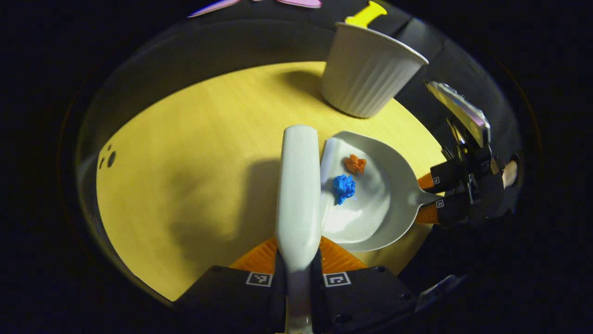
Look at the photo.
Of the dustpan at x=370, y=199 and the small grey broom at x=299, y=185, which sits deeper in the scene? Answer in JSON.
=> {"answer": "dustpan"}
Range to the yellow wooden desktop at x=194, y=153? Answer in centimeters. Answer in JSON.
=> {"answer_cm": 19.4}
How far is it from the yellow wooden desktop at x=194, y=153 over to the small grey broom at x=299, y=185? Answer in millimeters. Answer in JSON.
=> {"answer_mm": 185}
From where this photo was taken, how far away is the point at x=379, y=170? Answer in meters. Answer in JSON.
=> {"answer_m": 0.222}
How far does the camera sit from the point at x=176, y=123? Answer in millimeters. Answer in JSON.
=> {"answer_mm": 209}
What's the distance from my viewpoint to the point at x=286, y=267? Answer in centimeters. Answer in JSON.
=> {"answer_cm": 9.0}
